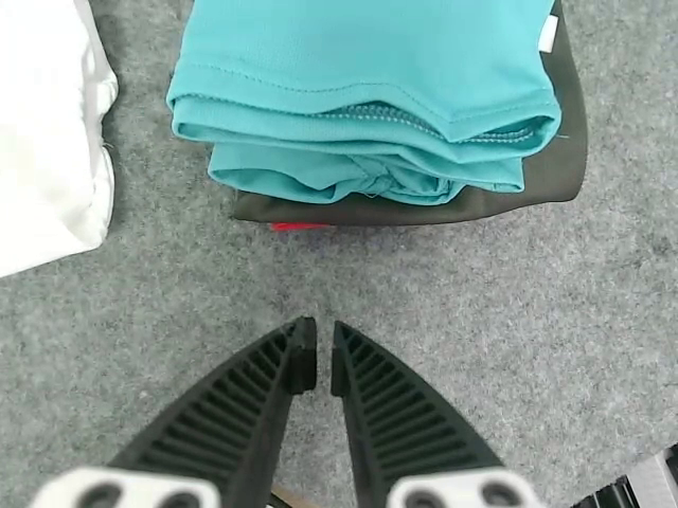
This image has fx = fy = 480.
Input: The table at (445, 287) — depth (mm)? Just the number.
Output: 244
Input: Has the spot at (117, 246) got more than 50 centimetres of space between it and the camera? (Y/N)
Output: N
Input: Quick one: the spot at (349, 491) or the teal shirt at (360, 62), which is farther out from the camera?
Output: spot at (349, 491)
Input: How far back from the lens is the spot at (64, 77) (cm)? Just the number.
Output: 20.5
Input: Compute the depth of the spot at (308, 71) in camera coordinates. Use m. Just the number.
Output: 0.179
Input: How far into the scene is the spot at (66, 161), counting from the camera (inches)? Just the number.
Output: 7.9
